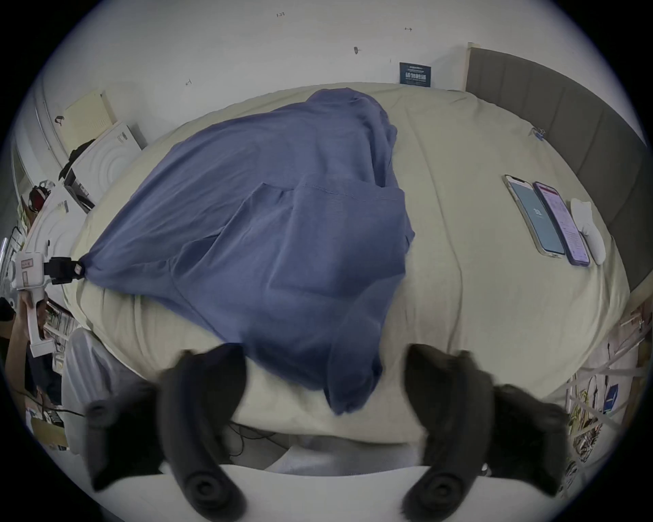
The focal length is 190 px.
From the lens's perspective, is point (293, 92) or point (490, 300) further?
point (293, 92)

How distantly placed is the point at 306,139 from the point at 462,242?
252mm

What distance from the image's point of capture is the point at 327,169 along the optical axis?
0.24 m

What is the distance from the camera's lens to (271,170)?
0.743 ft

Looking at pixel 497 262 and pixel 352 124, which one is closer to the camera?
pixel 497 262

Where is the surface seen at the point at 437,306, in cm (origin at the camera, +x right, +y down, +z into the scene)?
(7.8, 3.1, 11.9)

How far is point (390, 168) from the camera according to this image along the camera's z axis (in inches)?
7.94

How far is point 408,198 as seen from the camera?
17.4cm

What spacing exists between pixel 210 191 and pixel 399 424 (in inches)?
12.58

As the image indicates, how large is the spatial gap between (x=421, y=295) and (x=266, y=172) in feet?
0.74

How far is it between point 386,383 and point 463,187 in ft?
0.71

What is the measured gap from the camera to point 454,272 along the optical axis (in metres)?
0.13

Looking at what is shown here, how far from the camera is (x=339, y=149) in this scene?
9.27 inches

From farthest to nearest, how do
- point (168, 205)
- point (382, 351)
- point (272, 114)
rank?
point (272, 114) > point (168, 205) > point (382, 351)

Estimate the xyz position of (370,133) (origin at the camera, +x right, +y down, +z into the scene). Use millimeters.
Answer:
(64, -189, 241)

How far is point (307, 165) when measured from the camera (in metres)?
0.22

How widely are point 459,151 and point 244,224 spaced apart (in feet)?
1.09

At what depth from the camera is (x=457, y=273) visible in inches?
5.07

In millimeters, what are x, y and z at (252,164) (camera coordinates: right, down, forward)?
(-106, -140, 243)

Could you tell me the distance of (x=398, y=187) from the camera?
185mm

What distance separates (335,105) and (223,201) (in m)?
0.30

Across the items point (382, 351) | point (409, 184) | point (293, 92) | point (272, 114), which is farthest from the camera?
point (293, 92)
